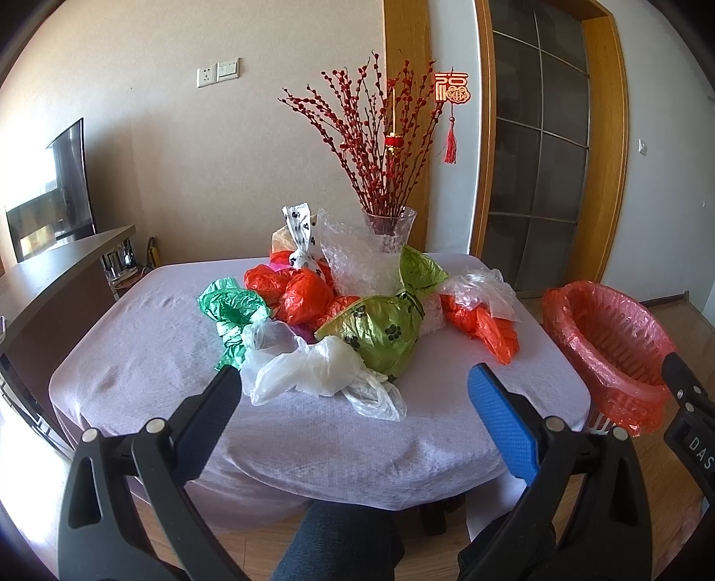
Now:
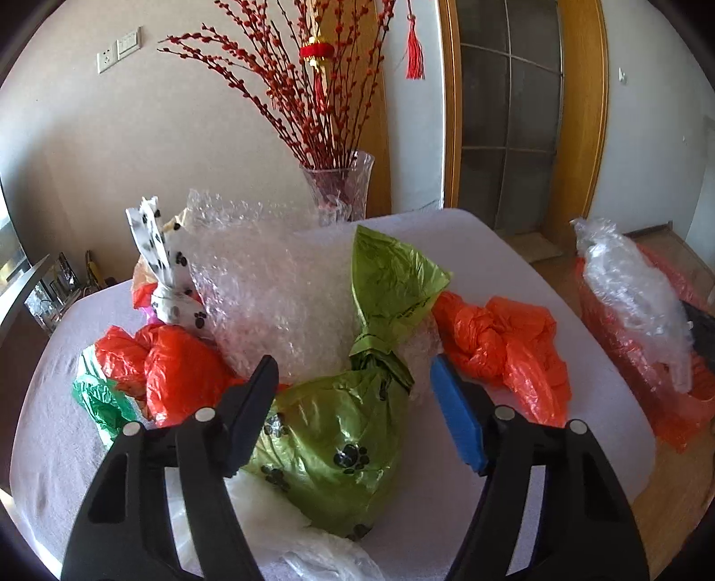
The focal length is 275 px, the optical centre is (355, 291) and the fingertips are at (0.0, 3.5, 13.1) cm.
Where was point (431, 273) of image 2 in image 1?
[439, 272]
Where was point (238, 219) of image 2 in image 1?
[340, 230]
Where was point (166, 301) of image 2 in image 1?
[302, 258]
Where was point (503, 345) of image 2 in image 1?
[474, 309]
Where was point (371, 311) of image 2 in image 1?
[407, 282]
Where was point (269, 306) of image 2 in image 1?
[360, 271]
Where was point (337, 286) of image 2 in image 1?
[392, 270]
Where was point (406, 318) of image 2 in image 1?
[424, 290]
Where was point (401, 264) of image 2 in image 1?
[423, 266]
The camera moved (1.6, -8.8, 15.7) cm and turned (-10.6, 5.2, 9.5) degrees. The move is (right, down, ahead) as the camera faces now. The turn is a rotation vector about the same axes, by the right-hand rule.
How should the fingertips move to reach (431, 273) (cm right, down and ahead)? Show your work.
Match in image 1: (439, 272)
Lens distortion: small
With the camera's turn undone = (439, 272) rotated by (10.6, -5.2, -9.5) degrees = (406, 209)
Parallax in y = 209 − 273 = -64 px
Pixels from centre = 209 − 291 = -82 px
Depth = (focal length × move down − pixels from centre × move ahead) / parallax = (275 × (-8.8) − (-82) × 15.7) / (-64) = (-2420 − (-1287.4)) / (-64) = -1132.6 / (-64) = 17.7 cm
Right of the camera = (x − centre x) × depth / focal length = (431 − 355) × 17.7 / 275 = 4.9 cm
Down from the camera = (y − centre y) × depth / focal length = (273 − 291) × 17.7 / 275 = -1.2 cm
Offset = (right, down, depth) − fingertips = (4.9, -1.2, 17.7) − (0.0, 3.5, 13.1) = (4.9, -4.7, 4.6) cm
Would closing now pinch that exact spot? no
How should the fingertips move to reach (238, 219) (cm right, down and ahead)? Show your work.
Match in image 1: (340, 230)
Lens distortion: too large to triangulate
Depth by eye ≈ 17.7 cm
Right of the camera ≈ -8.3 cm
Down from the camera ≈ -5.1 cm
Offset = (right, down, depth) − fingertips = (-8.3, -5.1, 17.7) − (0.0, 3.5, 13.1) = (-8.3, -8.6, 4.6) cm
Would closing now pinch that exact spot? no
